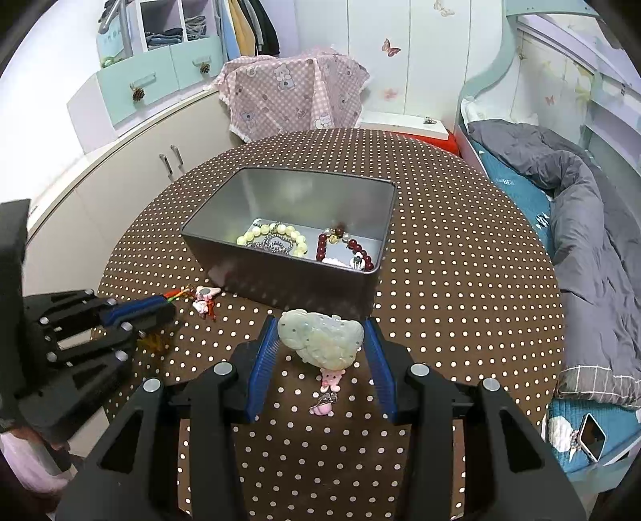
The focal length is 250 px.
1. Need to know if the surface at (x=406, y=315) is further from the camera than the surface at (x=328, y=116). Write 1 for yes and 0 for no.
0
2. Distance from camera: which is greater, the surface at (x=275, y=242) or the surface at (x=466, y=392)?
The surface at (x=275, y=242)
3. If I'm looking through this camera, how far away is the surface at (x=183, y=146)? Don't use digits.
Eighty centimetres
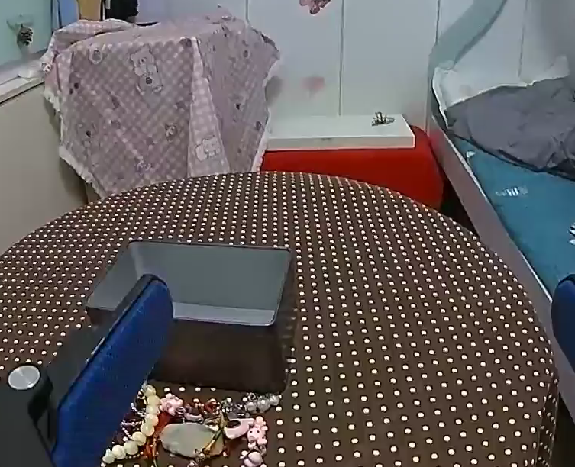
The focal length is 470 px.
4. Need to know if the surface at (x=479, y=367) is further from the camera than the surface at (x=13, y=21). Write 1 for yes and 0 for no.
0
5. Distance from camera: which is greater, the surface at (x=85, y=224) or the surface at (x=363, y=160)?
The surface at (x=363, y=160)
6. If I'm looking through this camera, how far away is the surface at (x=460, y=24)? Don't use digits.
One hundred sixty-eight centimetres
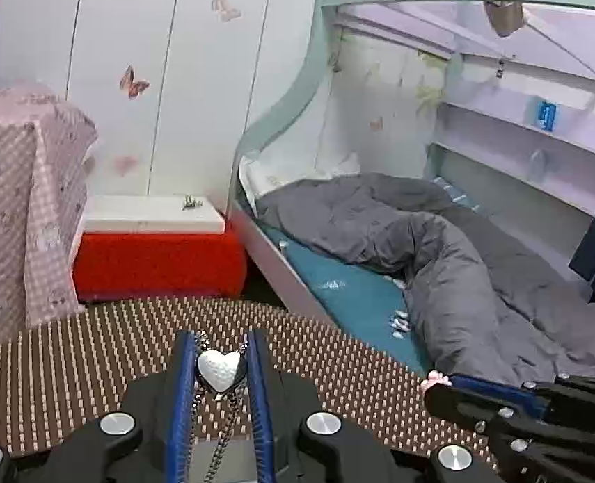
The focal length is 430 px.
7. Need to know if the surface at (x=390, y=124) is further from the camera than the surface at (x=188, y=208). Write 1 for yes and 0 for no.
1
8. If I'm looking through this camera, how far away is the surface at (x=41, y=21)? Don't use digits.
One hundred twenty-nine centimetres
